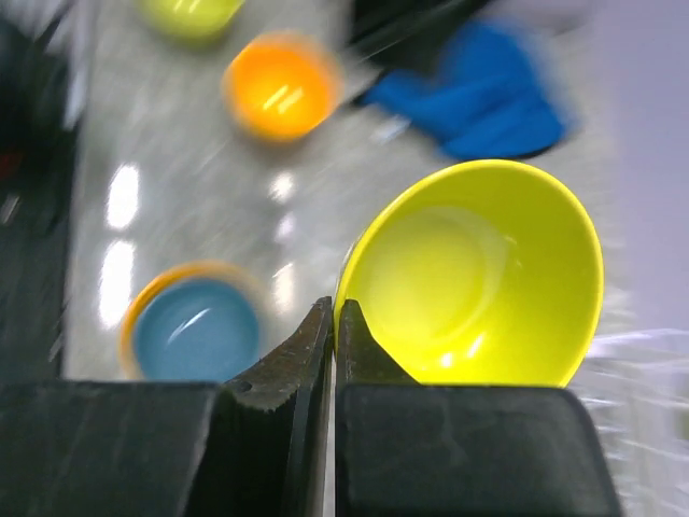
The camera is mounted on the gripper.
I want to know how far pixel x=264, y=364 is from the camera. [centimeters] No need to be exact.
roughly 9 centimeters
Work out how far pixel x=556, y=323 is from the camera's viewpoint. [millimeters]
roughly 171 millimeters
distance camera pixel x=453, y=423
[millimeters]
roughly 32 millimeters
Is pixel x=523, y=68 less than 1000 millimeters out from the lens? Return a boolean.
true
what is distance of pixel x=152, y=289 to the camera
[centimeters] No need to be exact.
roughly 38 centimeters
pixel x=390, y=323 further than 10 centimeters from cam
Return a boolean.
true
